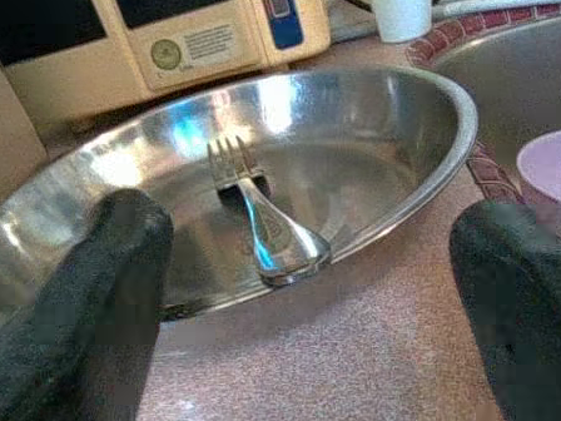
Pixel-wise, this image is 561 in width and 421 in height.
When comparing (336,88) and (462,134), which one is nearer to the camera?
(462,134)

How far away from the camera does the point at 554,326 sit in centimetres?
6.7

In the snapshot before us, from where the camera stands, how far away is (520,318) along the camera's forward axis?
0.076 m

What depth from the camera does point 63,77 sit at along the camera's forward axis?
1.078ft

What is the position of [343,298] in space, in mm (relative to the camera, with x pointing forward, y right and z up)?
(149, 19, -26)

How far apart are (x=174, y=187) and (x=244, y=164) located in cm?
3.5

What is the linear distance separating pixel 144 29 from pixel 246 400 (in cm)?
25.3

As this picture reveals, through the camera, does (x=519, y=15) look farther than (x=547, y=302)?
Yes

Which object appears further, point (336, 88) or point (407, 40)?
point (407, 40)

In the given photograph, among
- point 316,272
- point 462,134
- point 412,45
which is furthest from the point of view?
point 412,45

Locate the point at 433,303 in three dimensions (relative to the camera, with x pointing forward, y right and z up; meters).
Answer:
(0.138, 0.042, -0.026)

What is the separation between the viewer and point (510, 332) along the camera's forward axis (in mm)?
79

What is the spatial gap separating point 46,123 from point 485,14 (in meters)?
0.327

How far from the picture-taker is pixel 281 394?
12.6 centimetres

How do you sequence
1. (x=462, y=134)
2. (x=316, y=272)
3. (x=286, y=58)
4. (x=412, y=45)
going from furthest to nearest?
(x=412, y=45) → (x=286, y=58) → (x=462, y=134) → (x=316, y=272)

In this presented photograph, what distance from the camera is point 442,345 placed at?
125mm

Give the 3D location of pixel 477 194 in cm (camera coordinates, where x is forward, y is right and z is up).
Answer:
(17.3, 6.8, 0.5)

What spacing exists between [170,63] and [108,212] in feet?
0.824

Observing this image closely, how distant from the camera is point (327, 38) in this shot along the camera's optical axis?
0.319 m

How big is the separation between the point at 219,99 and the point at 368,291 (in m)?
0.138

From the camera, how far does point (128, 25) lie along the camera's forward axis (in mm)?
308

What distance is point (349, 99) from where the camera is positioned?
22.2cm
